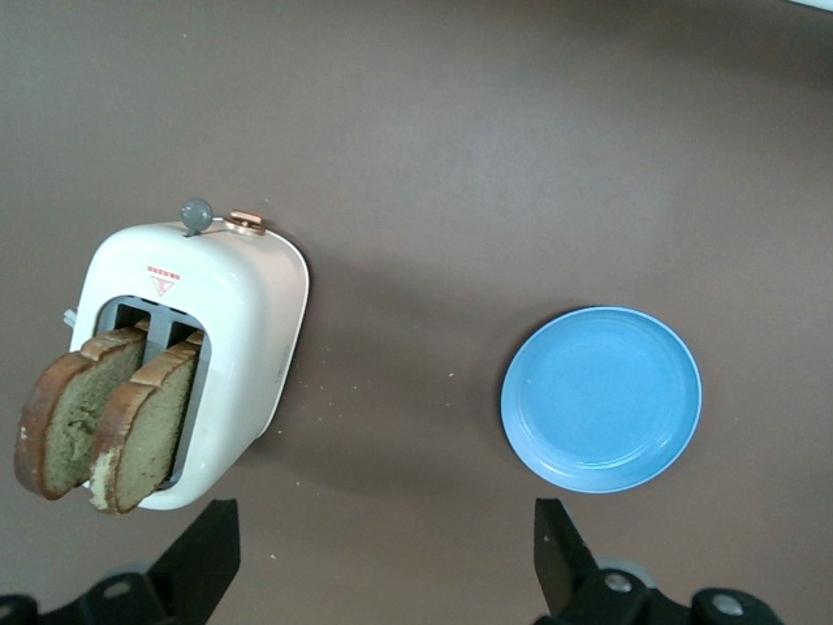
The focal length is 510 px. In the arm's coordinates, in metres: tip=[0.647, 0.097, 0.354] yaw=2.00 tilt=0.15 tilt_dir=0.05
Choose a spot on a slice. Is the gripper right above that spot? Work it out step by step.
Slice: pixel (134, 448)
Where the gripper would land: (430, 298)
Offset right in the picture ≈ -0.185 m
Offset up in the picture ≈ -0.055 m
Picture right, in the arm's axes = (cos(yaw), sin(yaw)) = (cos(2.00), sin(2.00)) = (-0.416, 0.909)
Picture up, in the arm's axes = (-sin(yaw), cos(yaw)) = (-0.909, -0.416)
Move = offset right × picture right + offset up × picture up = -0.185 × (-0.416, 0.909) + (-0.055) × (-0.909, -0.416) = (0.127, -0.145) m
Goal = tip + move = (0.647, 0.097) + (0.127, -0.145) = (0.774, -0.048) m
Length of the move = √(0.127² + (-0.145)²) = 0.193 m
Lined up (within 0.02 m)? 0.193 ≥ 0.02, so no
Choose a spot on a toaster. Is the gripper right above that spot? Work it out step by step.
Toaster: pixel (221, 276)
Where the gripper would land: (430, 298)
Offset right in the picture ≈ -0.142 m
Offset up in the picture ≈ 0.047 m
Picture right, in the arm's axes = (cos(yaw), sin(yaw)) = (cos(2.00), sin(2.00)) = (-0.416, 0.909)
Picture up, in the arm's axes = (-sin(yaw), cos(yaw)) = (-0.909, -0.416)
Move = offset right × picture right + offset up × picture up = -0.142 × (-0.416, 0.909) + 0.047 × (-0.909, -0.416) = (0.016, -0.149) m
Goal = tip + move = (0.647, 0.097) + (0.016, -0.149) = (0.663, -0.052) m
Length of the move = √(0.016² + (-0.149)²) = 0.150 m
Lined up (within 0.02 m)? 0.150 ≥ 0.02, so no
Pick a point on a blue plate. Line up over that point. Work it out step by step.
Blue plate: pixel (603, 396)
Where the gripper would land: (430, 298)
Offset right in the picture ≈ 0.179 m
Offset up in the picture ≈ -0.105 m
Picture right, in the arm's axes = (cos(yaw), sin(yaw)) = (cos(2.00), sin(2.00)) = (-0.416, 0.909)
Picture up, in the arm's axes = (-sin(yaw), cos(yaw)) = (-0.909, -0.416)
Move = offset right × picture right + offset up × picture up = 0.179 × (-0.416, 0.909) + (-0.105) × (-0.909, -0.416) = (0.021, 0.206) m
Goal = tip + move = (0.647, 0.097) + (0.021, 0.206) = (0.668, 0.303) m
Length of the move = √(0.021² + 0.206²) = 0.207 m
Lined up to begin with (within 0.02 m)? 0.207 ≥ 0.02, so no
